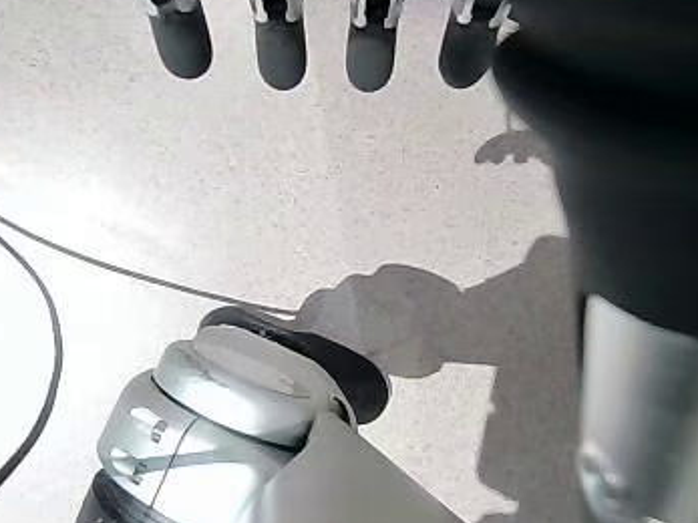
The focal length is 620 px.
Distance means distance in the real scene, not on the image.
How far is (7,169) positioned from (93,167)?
82mm

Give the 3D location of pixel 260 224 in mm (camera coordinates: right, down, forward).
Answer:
(-92, -38, 625)

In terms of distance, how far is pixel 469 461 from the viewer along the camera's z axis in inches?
25.58

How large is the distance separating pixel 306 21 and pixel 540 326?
41.2cm

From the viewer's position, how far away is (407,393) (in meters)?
0.647

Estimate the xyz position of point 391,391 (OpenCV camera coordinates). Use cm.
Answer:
(4.3, 13.6, 64.7)

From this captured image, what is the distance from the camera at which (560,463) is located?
2.160ft

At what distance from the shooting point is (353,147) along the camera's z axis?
652 millimetres

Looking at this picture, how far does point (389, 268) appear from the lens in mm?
648

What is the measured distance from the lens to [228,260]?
24.29 inches

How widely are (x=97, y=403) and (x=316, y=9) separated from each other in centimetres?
46.7

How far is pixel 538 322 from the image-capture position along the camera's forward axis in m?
0.667

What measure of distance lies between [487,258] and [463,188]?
80 mm

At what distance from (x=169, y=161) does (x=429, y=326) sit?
0.318 meters

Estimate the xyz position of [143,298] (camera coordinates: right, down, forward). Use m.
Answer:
(-0.206, 0.037, 0.603)

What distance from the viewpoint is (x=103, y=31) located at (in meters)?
0.608

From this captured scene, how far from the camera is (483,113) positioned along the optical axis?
2.231 ft

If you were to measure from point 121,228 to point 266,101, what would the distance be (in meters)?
0.198
